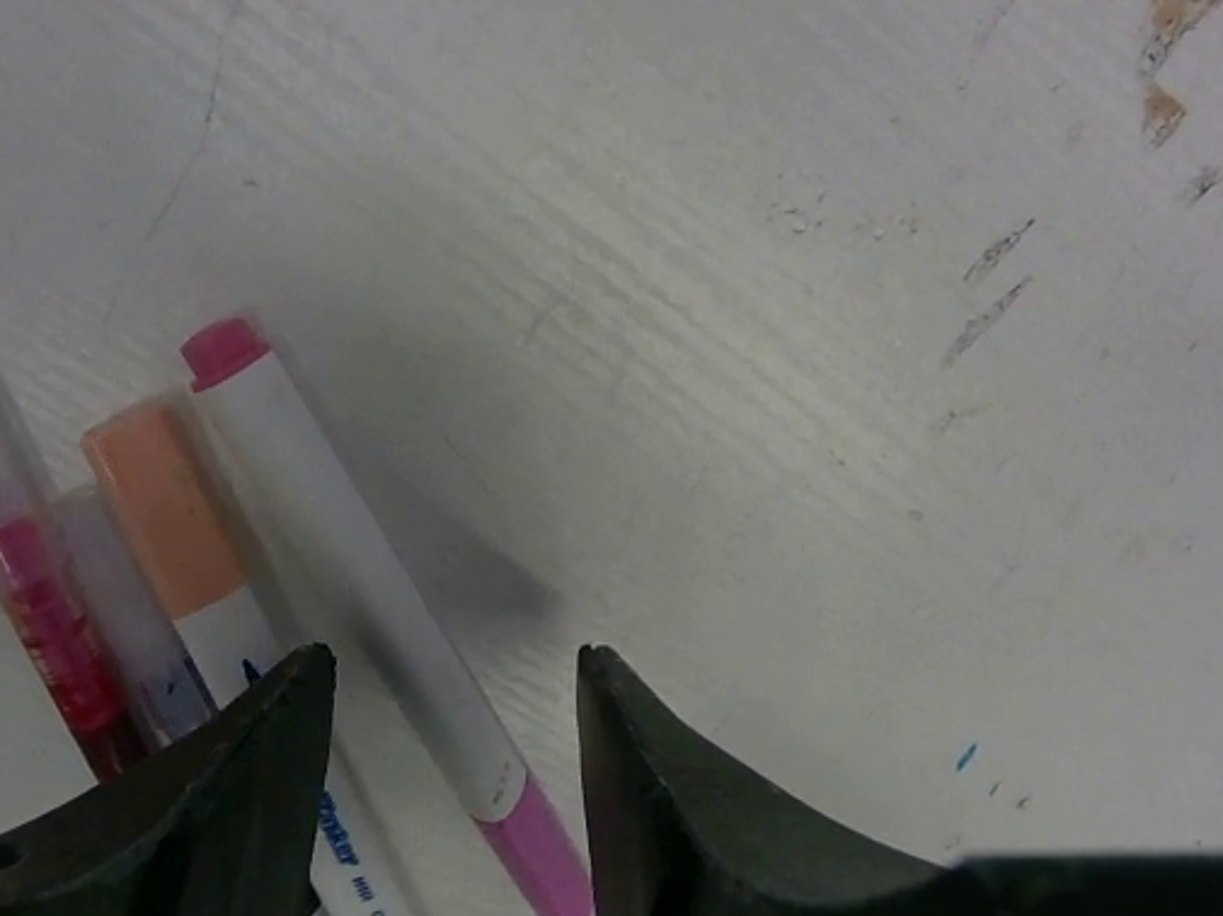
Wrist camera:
Wider than 3.4 centimetres? I mean the orange cap at (146,461). no
Longest side of the orange cap at (146,461) — how long? 3.2 centimetres
